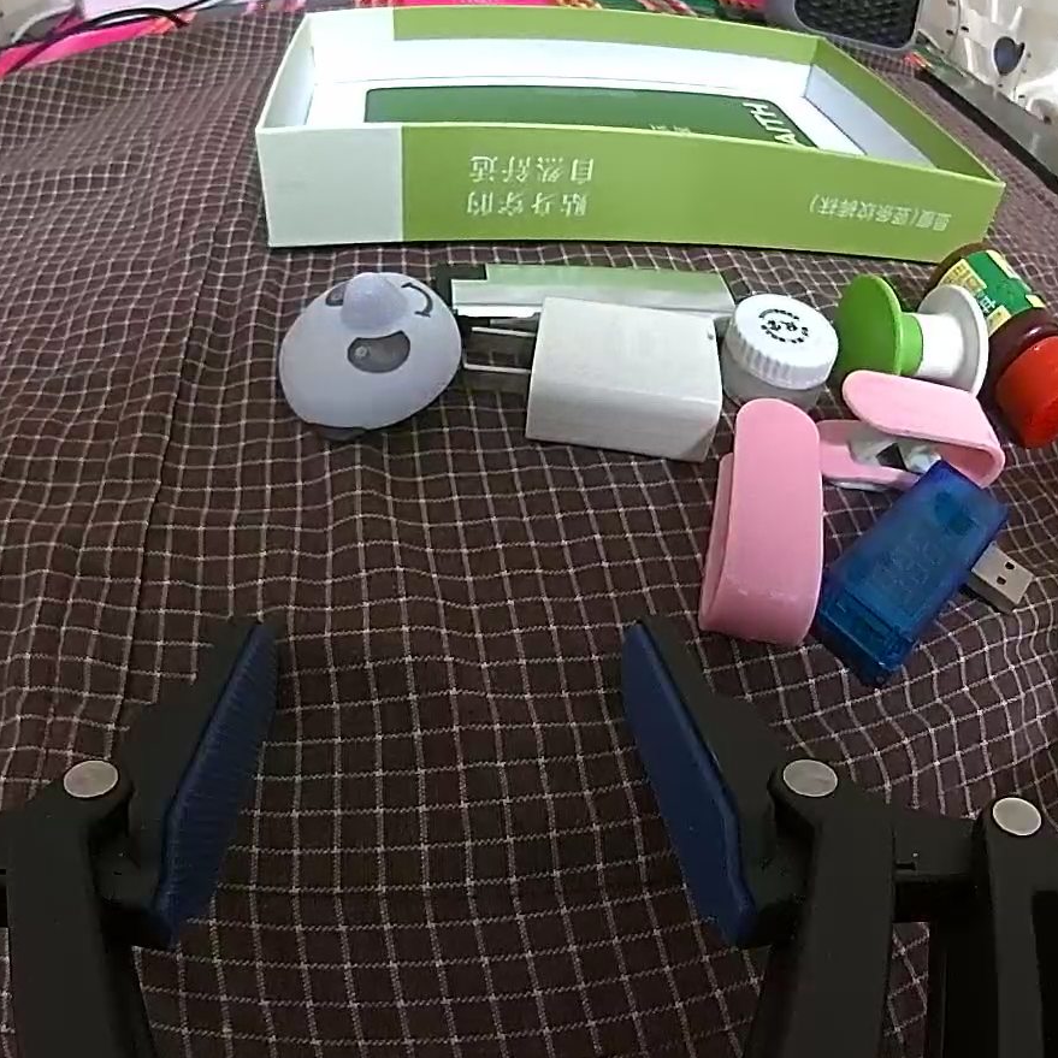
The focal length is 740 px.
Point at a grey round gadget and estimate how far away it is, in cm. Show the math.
Position in the image: (378, 344)
Opposite edges: (286, 402), (446, 306)
Size in pixels = sqrt((446 - 286)^2 + (402 - 306)^2) = 187 px
True size: about 3.9 cm
Depth = focal length * true size / size in pixels = 740 * 3.9 / 187 = 15.4 cm
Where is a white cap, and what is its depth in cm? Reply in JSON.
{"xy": [780, 349], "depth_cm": 15.3}
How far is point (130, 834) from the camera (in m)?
0.066
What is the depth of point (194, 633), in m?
0.123
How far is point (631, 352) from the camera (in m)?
0.149
